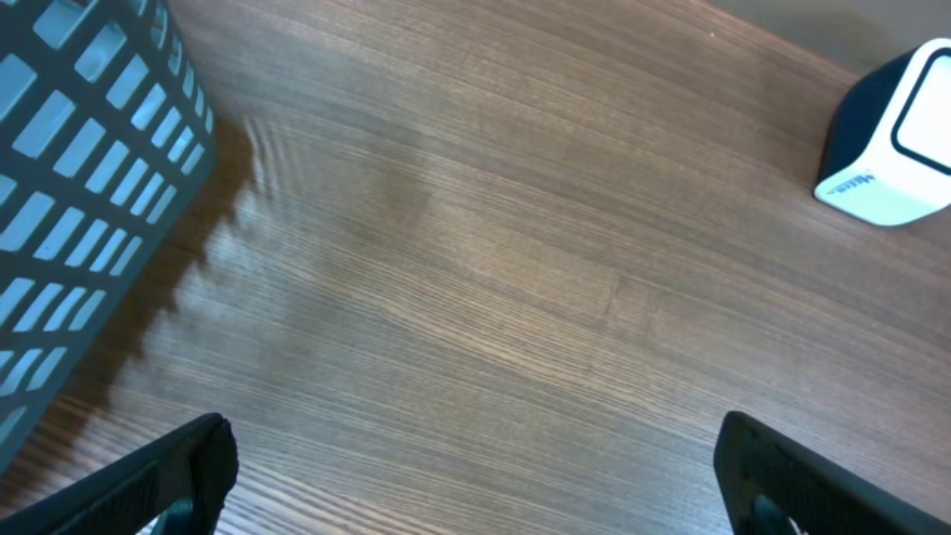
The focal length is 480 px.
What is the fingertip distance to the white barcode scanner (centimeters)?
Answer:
43.8
